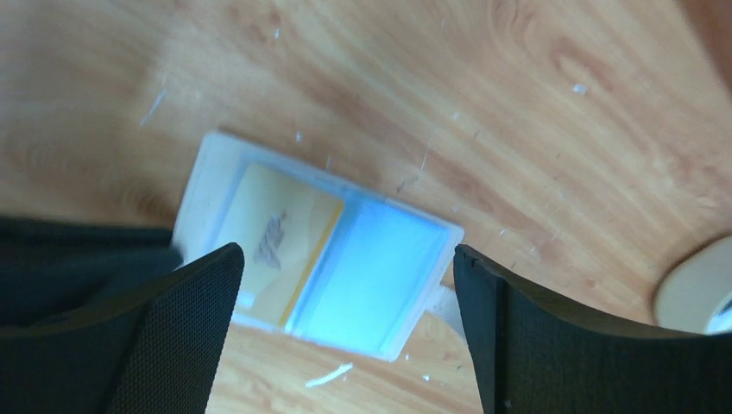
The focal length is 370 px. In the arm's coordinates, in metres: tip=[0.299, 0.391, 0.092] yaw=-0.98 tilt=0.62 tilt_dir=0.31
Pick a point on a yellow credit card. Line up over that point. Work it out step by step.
Yellow credit card: at (283, 215)
Going straight down, the gripper lands at: (329, 208)
Error right in the picture: about -0.026 m
Error up in the picture: about -0.002 m
Picture right, in the arm's axes = (cos(yaw), sin(yaw)) = (cos(-0.98), sin(-0.98)) = (0.557, -0.830)
Picture up, in the arm's axes = (-sin(yaw), cos(yaw)) = (0.830, 0.557)
Move = error right * picture right + error up * picture up = -0.026 * (0.557, -0.830) + (-0.002) * (0.830, 0.557) = (-0.016, 0.020) m
New position = tip + move = (0.299, 0.391) + (-0.016, 0.020) = (0.283, 0.411) m
Distance to move = sqrt((-0.016)^2 + 0.020^2) = 0.026 m
Lined up already (within 0.02 m)? 0.026 >= 0.02, so no
